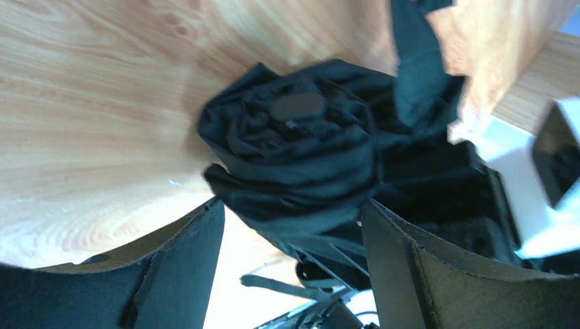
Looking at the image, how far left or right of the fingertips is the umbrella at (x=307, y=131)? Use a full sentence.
With respect to the gripper tips, the lateral displacement of the umbrella at (x=307, y=131) is 6 mm to the right.

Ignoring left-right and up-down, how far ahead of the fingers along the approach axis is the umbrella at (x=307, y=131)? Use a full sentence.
The axial distance from the jaws to the umbrella at (x=307, y=131) is 5 mm.

